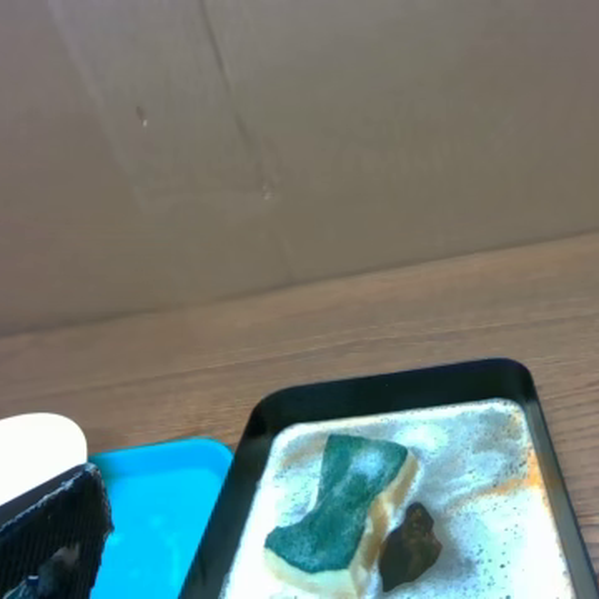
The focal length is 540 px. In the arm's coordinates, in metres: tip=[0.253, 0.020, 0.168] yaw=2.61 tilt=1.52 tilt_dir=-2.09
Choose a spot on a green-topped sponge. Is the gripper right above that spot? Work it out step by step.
Green-topped sponge: at (321, 551)
Spot straight below the gripper: below the image
Error right in the image: about -0.054 m
Error up in the image: about 0.108 m
Image right, in the arm's axes = (cos(yaw), sin(yaw)) = (cos(2.61), sin(2.61)) = (-0.862, 0.507)
Image up, in the arm's axes = (-sin(yaw), cos(yaw)) = (-0.507, -0.862)
Move = error right * image right + error up * image up = -0.054 * (-0.862, 0.507) + 0.108 * (-0.507, -0.862) = (-0.008, -0.120) m
Goal = tip + move = (0.253, 0.020) + (-0.008, -0.120) = (0.245, -0.100) m
Distance to move = sqrt((-0.008)^2 + (-0.120)^2) = 0.120 m
Lined up (within 0.02 m)? 0.120 >= 0.02, so no
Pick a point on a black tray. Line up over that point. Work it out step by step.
Black tray: at (470, 381)
Spot straight below the gripper: below the image
Error right in the image: about 0.038 m
Error up in the image: about 0.230 m
Image right, in the arm's axes = (cos(yaw), sin(yaw)) = (cos(2.61), sin(2.61)) = (-0.862, 0.507)
Image up, in the arm's axes = (-sin(yaw), cos(yaw)) = (-0.507, -0.862)
Move = error right * image right + error up * image up = 0.038 * (-0.862, 0.507) + 0.230 * (-0.507, -0.862) = (-0.149, -0.179) m
Goal = tip + move = (0.253, 0.020) + (-0.149, -0.179) = (0.104, -0.159) m
Distance to move = sqrt((-0.149)^2 + (-0.179)^2) = 0.233 m
Already lined up (within 0.02 m)? 0.233 >= 0.02, so no
